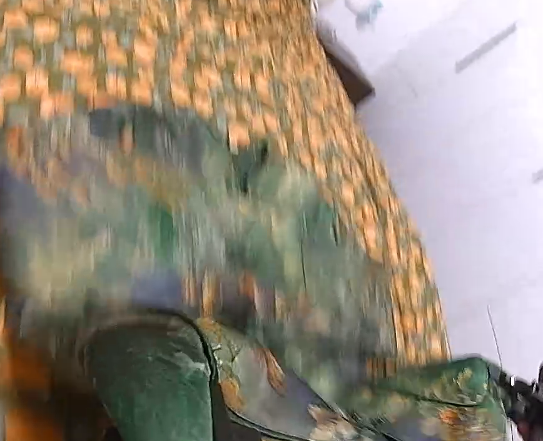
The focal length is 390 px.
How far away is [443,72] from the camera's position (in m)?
1.950

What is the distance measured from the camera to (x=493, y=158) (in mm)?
1613

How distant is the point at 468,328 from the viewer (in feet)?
4.826

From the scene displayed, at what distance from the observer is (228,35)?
2.987ft

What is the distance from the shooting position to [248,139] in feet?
2.138

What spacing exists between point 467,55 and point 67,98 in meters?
2.155

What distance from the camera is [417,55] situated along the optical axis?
6.959 ft

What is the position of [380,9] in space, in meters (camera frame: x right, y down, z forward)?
(0.698, -1.245, 1.952)

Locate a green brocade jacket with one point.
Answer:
[187,233]

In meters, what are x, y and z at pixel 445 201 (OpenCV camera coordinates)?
(0.861, -0.122, 1.757)

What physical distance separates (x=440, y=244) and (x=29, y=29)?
5.759 ft

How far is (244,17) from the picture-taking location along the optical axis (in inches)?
41.77

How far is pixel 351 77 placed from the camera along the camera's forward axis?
6.293 feet

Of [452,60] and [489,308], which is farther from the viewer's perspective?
[452,60]

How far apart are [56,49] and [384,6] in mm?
2059

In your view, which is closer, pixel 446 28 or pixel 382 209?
pixel 382 209

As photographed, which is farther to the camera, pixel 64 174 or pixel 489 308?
pixel 489 308

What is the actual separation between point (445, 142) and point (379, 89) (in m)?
0.646
